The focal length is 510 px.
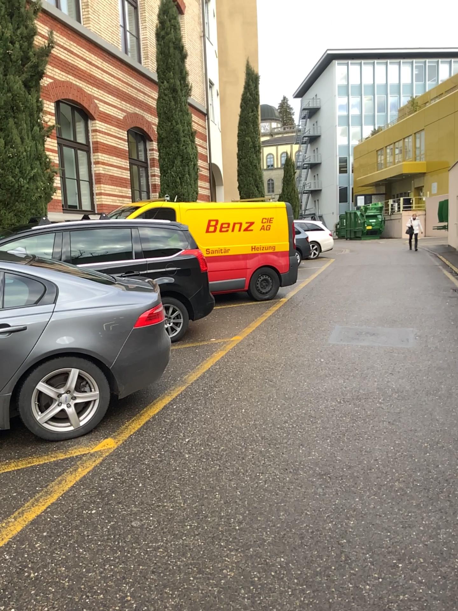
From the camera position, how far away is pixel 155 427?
12.8 ft

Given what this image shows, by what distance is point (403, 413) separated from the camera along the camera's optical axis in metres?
3.98

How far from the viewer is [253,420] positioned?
13.1 feet

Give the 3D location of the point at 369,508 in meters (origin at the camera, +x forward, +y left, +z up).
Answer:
(2.72, -0.76, -1.13)

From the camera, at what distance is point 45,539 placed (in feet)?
8.36

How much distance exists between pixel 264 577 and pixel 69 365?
210 cm

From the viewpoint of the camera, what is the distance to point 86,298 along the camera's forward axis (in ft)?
13.2

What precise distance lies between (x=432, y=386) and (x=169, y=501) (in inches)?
106

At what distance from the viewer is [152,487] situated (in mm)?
3016

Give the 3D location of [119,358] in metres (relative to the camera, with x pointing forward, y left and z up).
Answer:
(3.86, 0.83, -0.45)

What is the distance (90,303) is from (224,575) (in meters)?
2.30

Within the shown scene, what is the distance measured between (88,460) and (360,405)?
2183 mm

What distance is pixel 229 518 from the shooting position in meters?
2.67

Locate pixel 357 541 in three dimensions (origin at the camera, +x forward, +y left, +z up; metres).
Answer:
(2.45, -0.63, -1.18)

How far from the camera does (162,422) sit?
3979 millimetres

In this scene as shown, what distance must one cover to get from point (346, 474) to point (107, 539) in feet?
4.72

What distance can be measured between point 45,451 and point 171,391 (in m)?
1.39

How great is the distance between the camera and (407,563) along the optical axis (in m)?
2.29
